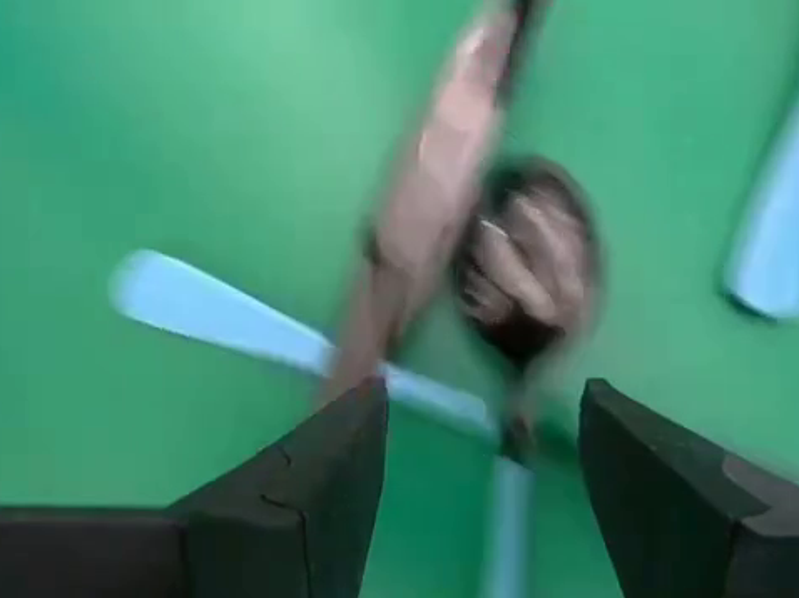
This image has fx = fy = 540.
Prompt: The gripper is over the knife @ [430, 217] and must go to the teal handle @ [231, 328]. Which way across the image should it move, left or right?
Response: Left.

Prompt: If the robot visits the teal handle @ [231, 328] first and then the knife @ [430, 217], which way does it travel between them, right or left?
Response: Right.

